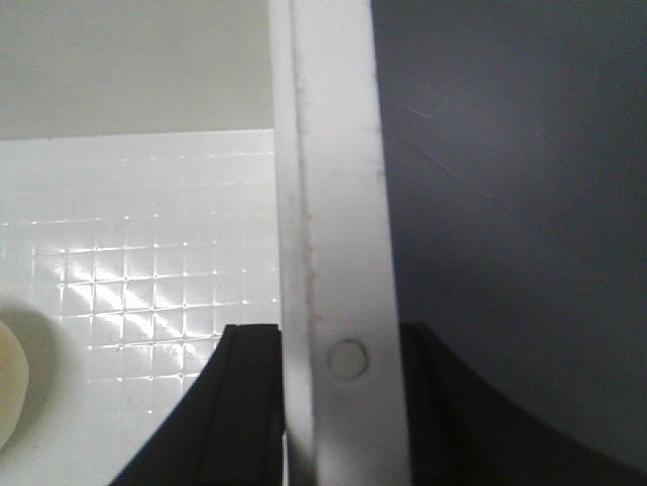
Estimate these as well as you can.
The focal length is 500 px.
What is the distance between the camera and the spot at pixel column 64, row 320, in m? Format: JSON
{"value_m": 0.300}
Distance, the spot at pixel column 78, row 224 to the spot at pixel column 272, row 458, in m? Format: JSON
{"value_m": 0.278}
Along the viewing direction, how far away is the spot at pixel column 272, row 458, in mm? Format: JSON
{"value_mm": 77}
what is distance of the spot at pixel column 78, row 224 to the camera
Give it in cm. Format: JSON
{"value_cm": 31.2}
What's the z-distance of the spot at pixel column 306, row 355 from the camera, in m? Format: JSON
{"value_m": 0.078}
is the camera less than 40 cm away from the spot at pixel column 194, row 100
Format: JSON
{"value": true}
